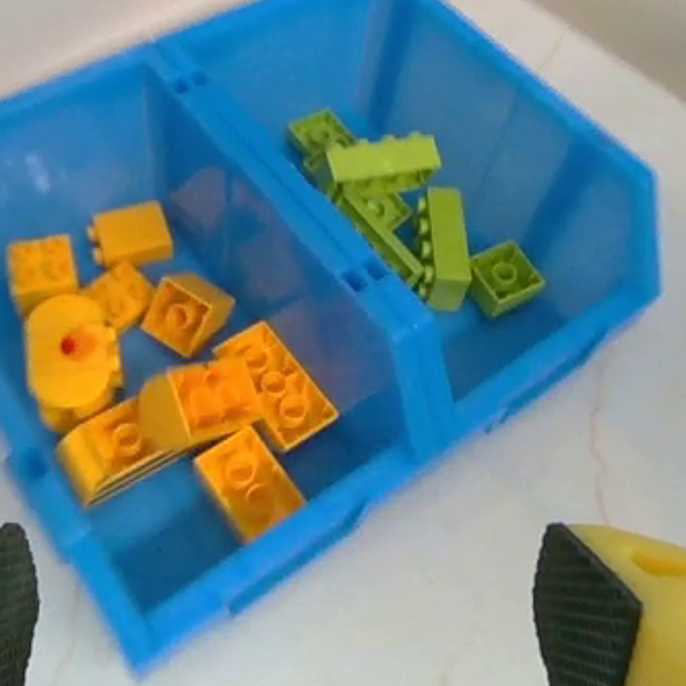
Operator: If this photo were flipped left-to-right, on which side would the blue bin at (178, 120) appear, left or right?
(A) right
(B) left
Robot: A
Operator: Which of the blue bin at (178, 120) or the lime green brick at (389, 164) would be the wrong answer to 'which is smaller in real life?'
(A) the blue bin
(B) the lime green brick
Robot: A
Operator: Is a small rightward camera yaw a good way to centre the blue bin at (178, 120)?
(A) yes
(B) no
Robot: B
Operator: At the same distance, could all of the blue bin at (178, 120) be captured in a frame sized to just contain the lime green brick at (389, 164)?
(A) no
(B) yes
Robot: A
